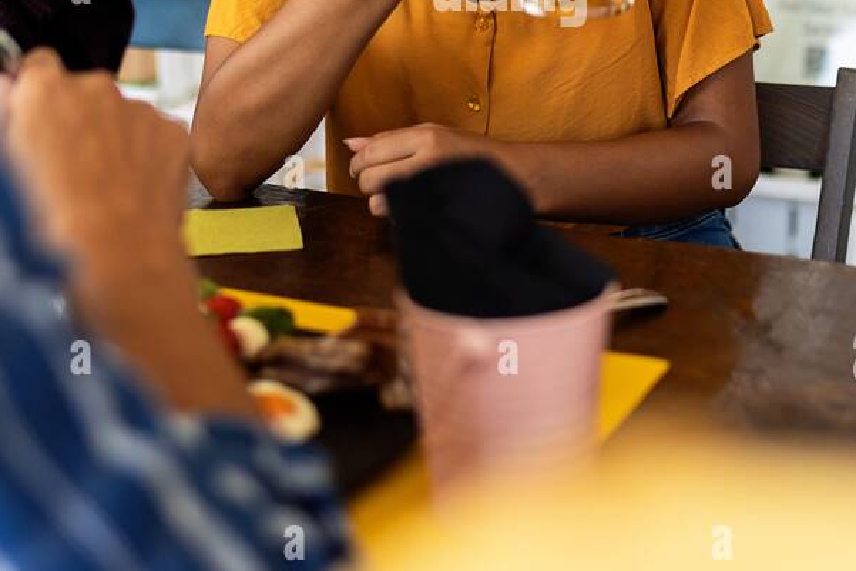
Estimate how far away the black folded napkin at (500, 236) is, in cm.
110.1
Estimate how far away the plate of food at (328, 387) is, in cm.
129.3
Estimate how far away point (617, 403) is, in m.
1.188
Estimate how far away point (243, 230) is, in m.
1.780
